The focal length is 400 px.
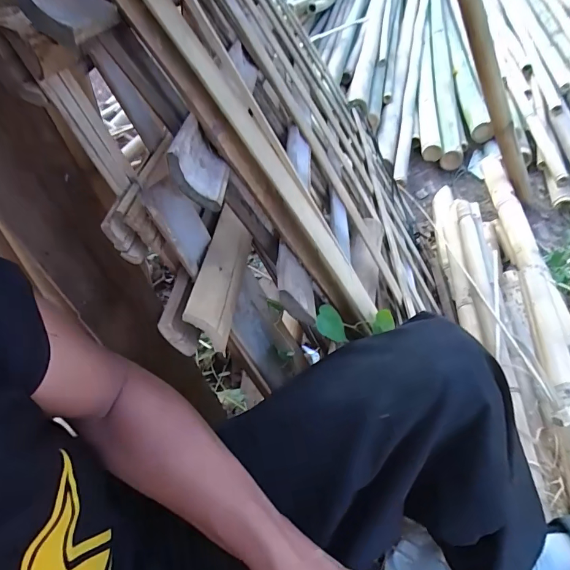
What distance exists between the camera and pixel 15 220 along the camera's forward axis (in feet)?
1.301

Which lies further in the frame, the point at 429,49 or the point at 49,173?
the point at 429,49

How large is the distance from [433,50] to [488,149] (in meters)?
1.068

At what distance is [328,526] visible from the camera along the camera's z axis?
315 millimetres

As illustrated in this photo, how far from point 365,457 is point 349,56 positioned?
231.9cm

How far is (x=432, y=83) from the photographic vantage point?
2128 mm

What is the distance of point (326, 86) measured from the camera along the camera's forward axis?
2.074 m

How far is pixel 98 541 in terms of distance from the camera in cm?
27.8

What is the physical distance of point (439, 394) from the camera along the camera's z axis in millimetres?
300

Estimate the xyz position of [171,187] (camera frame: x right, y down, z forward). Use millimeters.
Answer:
(-100, -86, 355)

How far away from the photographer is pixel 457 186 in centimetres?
164.2

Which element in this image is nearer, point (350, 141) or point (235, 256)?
point (235, 256)

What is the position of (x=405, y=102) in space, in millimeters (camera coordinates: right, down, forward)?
(585, -886, 1959)

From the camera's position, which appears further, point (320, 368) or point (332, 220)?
point (332, 220)

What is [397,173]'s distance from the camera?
5.241ft

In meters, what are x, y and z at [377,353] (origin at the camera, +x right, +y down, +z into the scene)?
(0.078, 0.058, 0.340)

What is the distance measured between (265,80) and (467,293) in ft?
2.145

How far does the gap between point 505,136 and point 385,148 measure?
1.673 feet

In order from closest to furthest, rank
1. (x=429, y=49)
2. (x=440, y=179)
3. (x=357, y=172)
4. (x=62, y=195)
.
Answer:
(x=62, y=195) → (x=357, y=172) → (x=440, y=179) → (x=429, y=49)

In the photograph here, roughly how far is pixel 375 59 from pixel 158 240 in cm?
216.4

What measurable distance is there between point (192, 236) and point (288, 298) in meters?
0.108

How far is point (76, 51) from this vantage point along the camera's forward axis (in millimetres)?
310

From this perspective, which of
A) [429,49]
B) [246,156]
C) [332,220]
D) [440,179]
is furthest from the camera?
[429,49]
